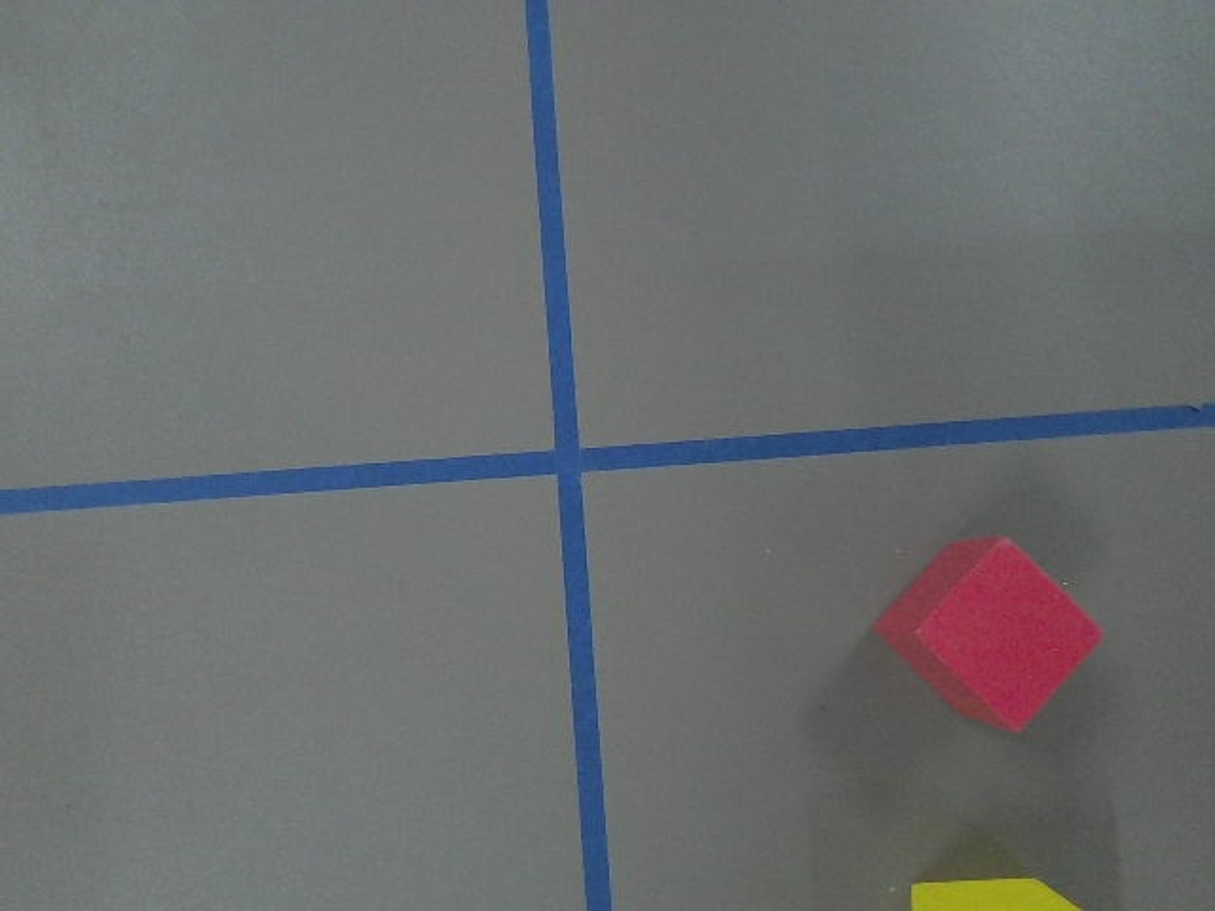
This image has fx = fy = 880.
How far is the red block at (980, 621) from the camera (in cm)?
31.3
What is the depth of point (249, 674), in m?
0.36
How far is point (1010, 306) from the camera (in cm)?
37.8
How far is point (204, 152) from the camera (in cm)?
38.2
